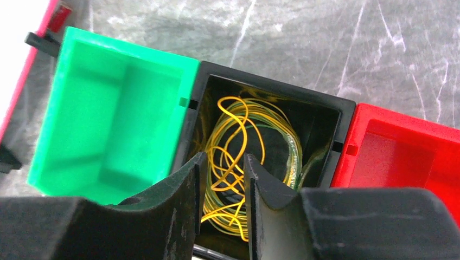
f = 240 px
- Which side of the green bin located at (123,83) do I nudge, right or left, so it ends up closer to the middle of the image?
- Left.
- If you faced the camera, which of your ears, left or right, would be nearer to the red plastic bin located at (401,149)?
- Left.
